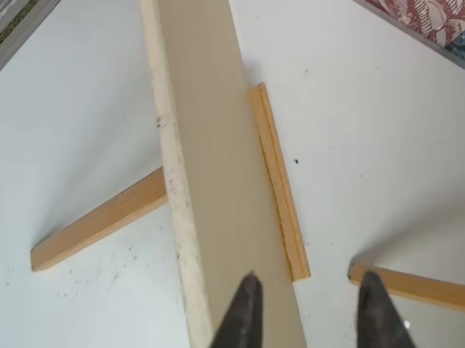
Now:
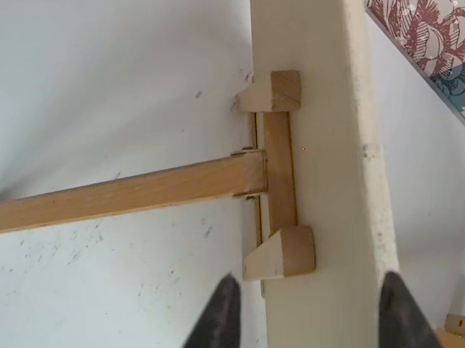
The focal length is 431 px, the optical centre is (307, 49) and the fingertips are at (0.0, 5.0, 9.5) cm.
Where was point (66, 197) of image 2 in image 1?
[80, 223]
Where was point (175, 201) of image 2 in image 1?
[142, 207]
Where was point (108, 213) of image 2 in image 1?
[107, 228]
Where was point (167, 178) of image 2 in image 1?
[138, 187]
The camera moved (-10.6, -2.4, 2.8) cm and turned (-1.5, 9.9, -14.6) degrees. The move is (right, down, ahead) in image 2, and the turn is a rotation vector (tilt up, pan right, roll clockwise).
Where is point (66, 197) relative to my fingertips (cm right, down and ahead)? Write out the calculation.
Same point in image 1: (80, 223)
Lens distortion: small
Corrected for the turn = (80, 223) rotated by (1.5, -9.9, 14.6) degrees = (-64, 151)
Disparity in x = -64 - 66 = -130 px
Pixels from centre = -64 - 307 = -371 px
Depth = (focal length * move right - pixels from centre * move ahead) / disparity = (431 * (-10.6) - (-371) * 2.8) / (-130) = (-4568.6 - (-1038.8)) / (-130) = -3529.8 / (-130) = 27.2 cm
Right of the camera ≈ -15.3 cm
Down from the camera ≈ 8.8 cm
Offset = (right, down, depth) - fingertips = (-15.3, 8.8, 27.2) - (0.0, 5.0, 9.5) = (-15.3, 3.8, 17.7) cm
Would closing now pinch that exact spot? no
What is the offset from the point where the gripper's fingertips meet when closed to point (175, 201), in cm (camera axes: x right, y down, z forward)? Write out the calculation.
Same point in image 1: (142, 207)
Lens distortion: small
Corrected for the turn = (142, 207) rotated by (1.5, -9.9, 14.6) degrees = (14, 148)
Disparity in x = 14 - 175 = -161 px
Pixels from centre = 14 - 307 = -293 px
Depth = (focal length * move right - pixels from centre * move ahead) / disparity = (431 * (-10.6) - (-293) * 2.8) / (-161) = (-4568.6 - (-820.4)) / (-161) = -3748.2 / (-161) = 23.3 cm
Right of the camera ≈ -7.2 cm
Down from the camera ≈ 7.7 cm
Offset = (right, down, depth) - fingertips = (-7.2, 7.7, 23.3) - (0.0, 5.0, 9.5) = (-7.2, 2.7, 13.8) cm
Would closing now pinch that exact spot? no
